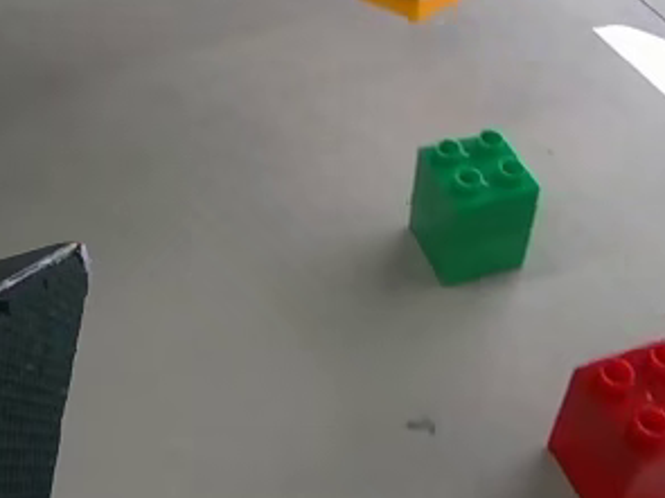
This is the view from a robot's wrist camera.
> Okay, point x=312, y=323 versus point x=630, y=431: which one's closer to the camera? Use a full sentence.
Between point x=630, y=431 and point x=312, y=323, the nearer to the camera turns out to be point x=630, y=431.
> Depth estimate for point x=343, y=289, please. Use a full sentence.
Point x=343, y=289 lies at roughly 295 mm from the camera.
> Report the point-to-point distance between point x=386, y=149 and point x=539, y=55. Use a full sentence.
A string stretched from point x=386, y=149 to point x=539, y=55 would measure 102 mm.
